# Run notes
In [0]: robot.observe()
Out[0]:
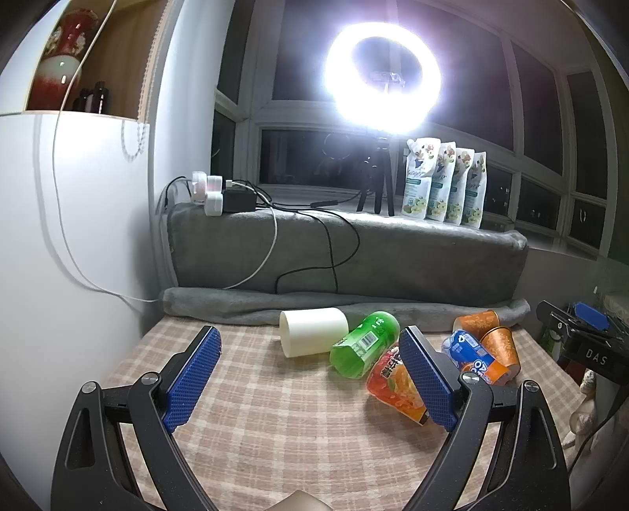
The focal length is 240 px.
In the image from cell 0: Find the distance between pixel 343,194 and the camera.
Along the camera's viewing axis, pixel 343,194 is 1.154 metres out.
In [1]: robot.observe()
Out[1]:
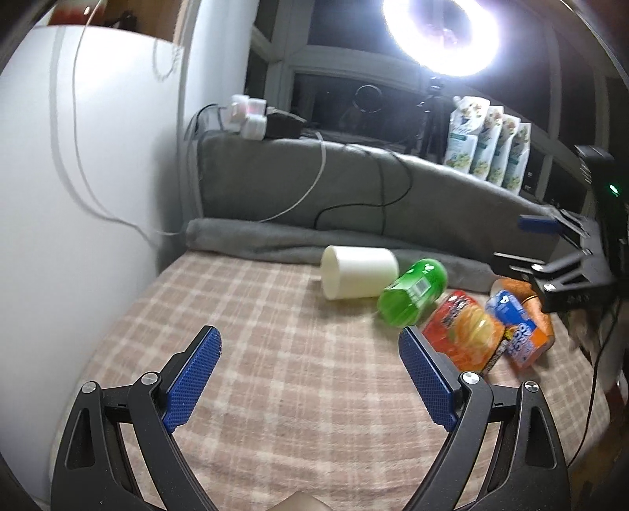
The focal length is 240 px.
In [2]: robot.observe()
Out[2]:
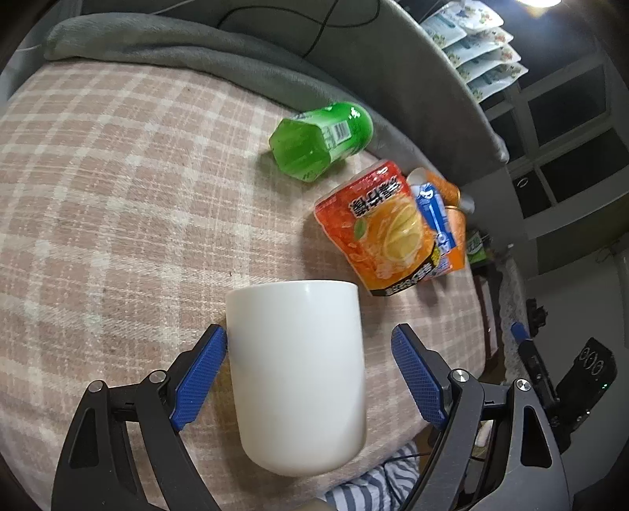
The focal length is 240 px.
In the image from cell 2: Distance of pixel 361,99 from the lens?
Looking through the camera, pixel 361,99 is about 0.290 metres away.
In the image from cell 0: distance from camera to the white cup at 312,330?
The white cup at 312,330 is at a depth of 0.341 metres.
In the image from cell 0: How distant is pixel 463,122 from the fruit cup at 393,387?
The distance from the fruit cup at 393,387 to pixel 463,122 is 1.404 metres.
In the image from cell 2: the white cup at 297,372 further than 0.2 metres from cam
no
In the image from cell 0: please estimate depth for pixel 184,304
The z-distance from the camera to pixel 184,304 is 0.412 metres.
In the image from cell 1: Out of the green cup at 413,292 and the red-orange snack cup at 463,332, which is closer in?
Comparing how far the green cup at 413,292 and the red-orange snack cup at 463,332 are from the camera, the nearer is the red-orange snack cup.
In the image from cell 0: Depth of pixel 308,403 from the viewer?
The distance from the camera to pixel 308,403 is 0.277 metres.
